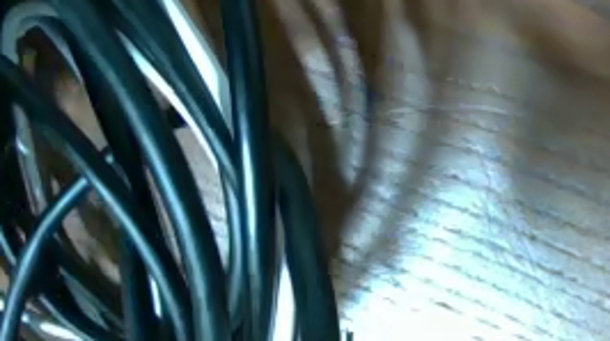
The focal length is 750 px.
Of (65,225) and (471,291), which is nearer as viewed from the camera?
(471,291)

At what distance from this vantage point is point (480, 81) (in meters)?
0.134

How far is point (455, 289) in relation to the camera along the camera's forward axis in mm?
144

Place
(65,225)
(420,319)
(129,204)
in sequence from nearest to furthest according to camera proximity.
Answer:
(129,204) < (420,319) < (65,225)

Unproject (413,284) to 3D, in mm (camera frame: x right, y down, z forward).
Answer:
(22, 23, 147)

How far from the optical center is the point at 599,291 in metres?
0.134

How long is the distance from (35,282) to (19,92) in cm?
4.3

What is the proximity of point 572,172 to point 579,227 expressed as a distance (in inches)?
0.40

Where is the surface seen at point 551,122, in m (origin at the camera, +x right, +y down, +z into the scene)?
(0.043, -0.008, 0.131)

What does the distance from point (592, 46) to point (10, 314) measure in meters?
0.123

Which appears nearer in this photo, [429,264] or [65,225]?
[429,264]

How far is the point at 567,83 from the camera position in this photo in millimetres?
128

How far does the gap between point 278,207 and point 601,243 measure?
0.200 ft

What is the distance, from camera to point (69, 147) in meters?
0.130

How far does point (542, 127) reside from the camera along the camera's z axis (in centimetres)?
13.1

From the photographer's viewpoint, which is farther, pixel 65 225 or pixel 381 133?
pixel 65 225

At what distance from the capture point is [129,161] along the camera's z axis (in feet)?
0.424

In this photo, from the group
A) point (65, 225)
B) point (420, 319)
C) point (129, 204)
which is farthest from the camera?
point (65, 225)

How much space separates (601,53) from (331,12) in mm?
49

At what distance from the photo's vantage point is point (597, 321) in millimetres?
135

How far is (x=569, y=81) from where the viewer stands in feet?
0.420

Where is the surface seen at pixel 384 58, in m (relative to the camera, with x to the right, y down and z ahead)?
(0.015, -0.021, 0.140)
